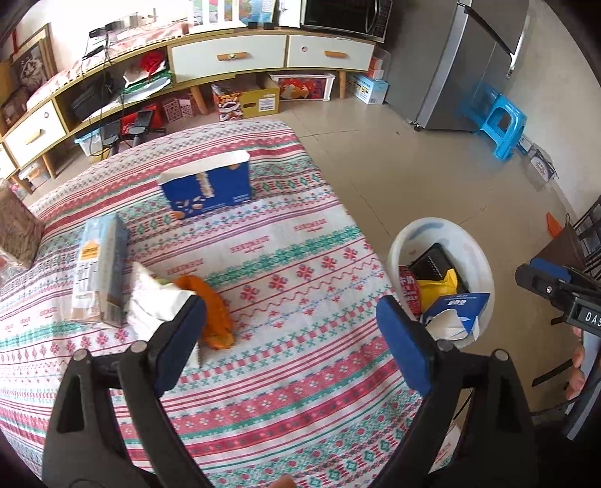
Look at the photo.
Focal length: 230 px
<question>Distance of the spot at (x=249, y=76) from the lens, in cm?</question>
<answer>Approx. 98.9 cm</answer>
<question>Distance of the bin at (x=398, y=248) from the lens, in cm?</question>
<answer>Approx. 26.2 cm</answer>
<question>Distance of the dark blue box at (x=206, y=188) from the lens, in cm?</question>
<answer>Approx. 21.9 cm</answer>
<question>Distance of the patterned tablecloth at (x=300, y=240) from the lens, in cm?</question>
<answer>Approx. 24.0 cm</answer>
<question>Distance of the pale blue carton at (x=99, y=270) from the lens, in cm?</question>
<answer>Approx. 16.1 cm</answer>
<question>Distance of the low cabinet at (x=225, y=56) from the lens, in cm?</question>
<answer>Approx. 68.5 cm</answer>
